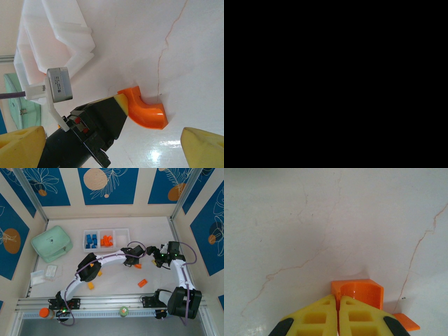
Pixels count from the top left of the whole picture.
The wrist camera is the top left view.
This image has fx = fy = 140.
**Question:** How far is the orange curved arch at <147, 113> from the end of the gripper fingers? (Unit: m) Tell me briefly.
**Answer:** Around 0.122 m to the orange curved arch at <147, 113>.

